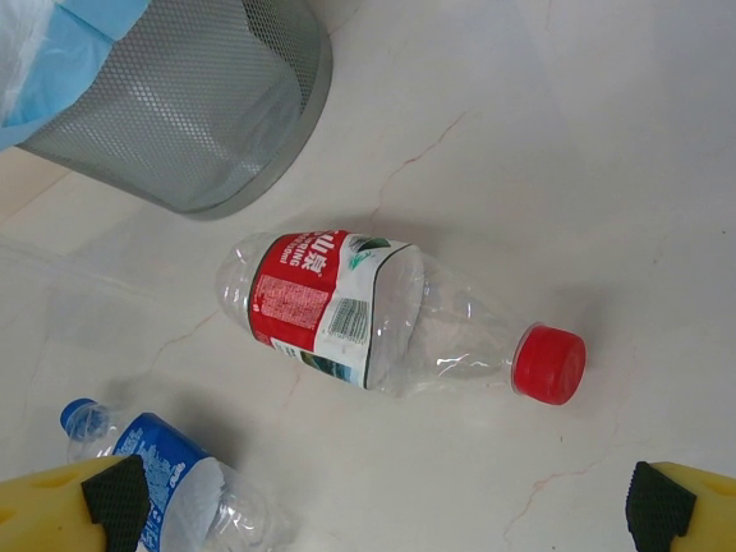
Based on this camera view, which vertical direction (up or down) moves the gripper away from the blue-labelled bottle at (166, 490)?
up

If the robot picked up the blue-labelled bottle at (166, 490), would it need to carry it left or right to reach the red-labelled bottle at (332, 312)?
right

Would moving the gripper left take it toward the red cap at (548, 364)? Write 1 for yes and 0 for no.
0

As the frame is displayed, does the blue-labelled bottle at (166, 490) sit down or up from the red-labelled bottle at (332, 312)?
down

